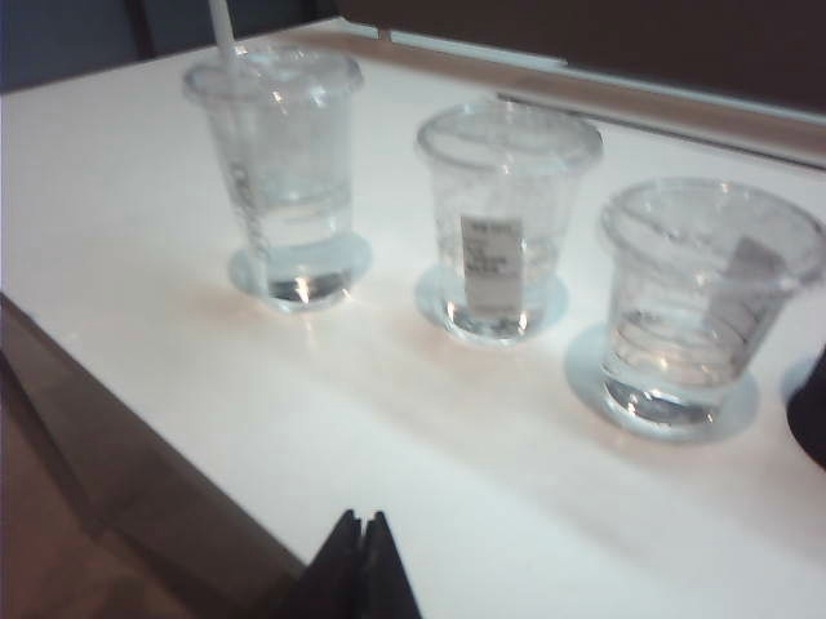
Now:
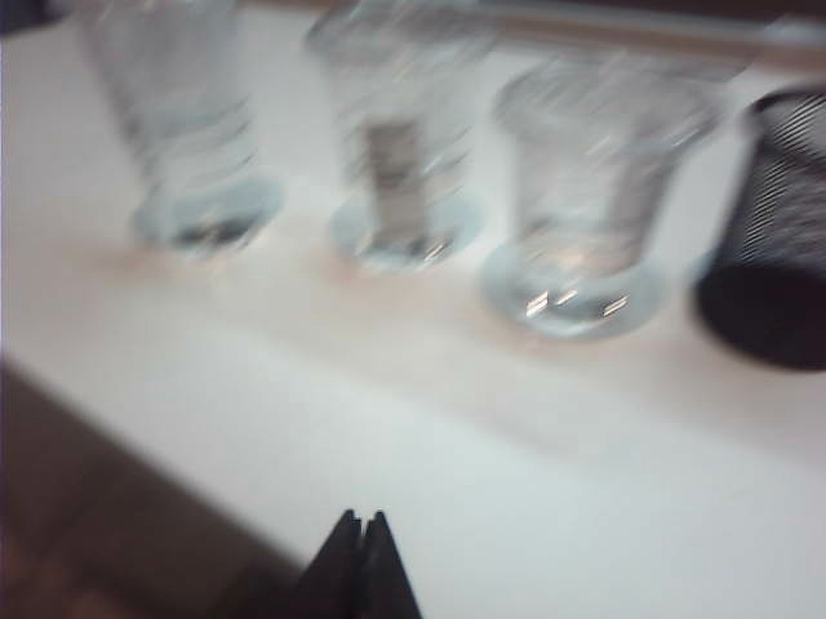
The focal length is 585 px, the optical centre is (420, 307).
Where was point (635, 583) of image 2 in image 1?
out of view
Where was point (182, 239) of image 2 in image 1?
[277, 294]
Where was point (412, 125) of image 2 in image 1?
[511, 221]
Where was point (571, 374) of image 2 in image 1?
[658, 482]
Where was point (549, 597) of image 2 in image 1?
out of view
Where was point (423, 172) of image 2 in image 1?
[518, 261]
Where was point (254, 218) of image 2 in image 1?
[346, 274]
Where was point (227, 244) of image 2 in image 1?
[318, 299]
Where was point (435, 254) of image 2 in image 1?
[522, 331]
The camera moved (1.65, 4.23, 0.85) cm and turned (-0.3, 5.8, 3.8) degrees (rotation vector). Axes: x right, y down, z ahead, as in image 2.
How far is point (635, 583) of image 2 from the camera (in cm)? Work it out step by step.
Same point in image 1: out of view, so can't triangulate
Estimated depth ≈ 20.3 cm
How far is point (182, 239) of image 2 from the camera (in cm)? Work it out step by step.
Same point in image 1: (277, 294)
Lens distortion: small
Corrected for the turn = (277, 294) rotated by (0.3, -5.8, -3.8) degrees = (212, 302)
Disparity in y = 302 − 239 = 63 px
Pixels from centre = 302 − 307 = -5 px
Depth = (focal length × move down − pixels from centre × move ahead) / disparity = (585 × 4.23 − (-5) × 0.85) / 63 = (2474.55 − (-4.25)) / 63 = 2478.8 / 63 = 39.3 cm
